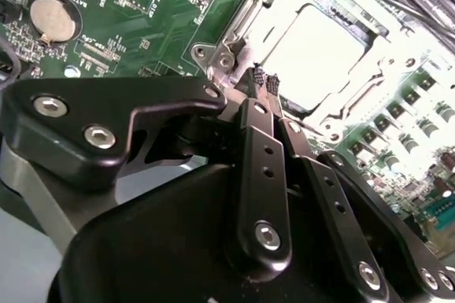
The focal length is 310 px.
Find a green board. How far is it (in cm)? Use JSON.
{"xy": [145, 18], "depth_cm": 14.9}
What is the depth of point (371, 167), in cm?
20.5
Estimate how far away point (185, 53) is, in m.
0.159
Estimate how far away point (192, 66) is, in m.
0.164
